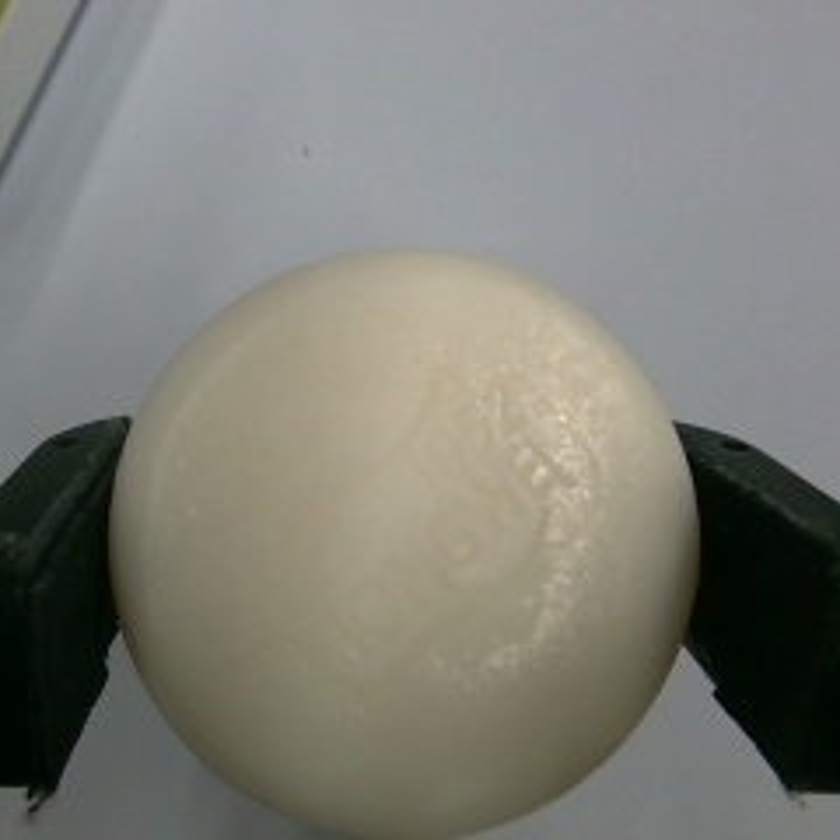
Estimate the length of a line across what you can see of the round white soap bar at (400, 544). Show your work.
Real size ~ 6.0 cm
Edge pixels: (113, 544), (694, 544)
Size in the image = 694 - 113 = 581 px
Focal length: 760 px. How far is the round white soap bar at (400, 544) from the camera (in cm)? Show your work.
Depth = focal length * real size / size in the image = 760 * 6.0 / 581 = 7.8 cm
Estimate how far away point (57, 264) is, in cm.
15.8
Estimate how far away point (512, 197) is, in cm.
16.2
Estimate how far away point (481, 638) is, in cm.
7.2
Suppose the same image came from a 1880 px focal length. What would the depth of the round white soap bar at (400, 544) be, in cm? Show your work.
Depth = focal length * real size / size in the image = 1880 * 6.0 / 581 = 19.4 cm
